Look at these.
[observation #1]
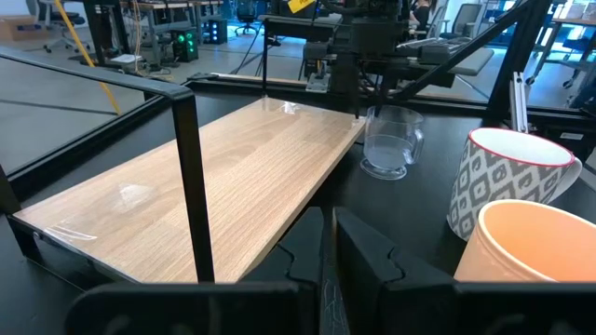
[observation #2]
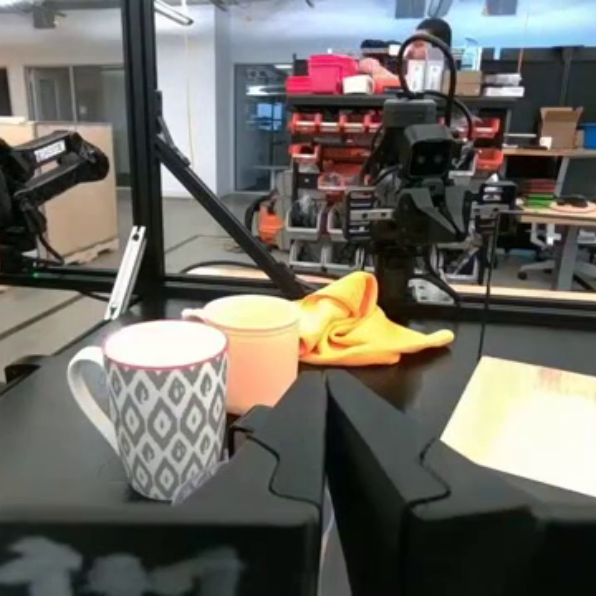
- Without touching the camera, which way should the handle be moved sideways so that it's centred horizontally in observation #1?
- left
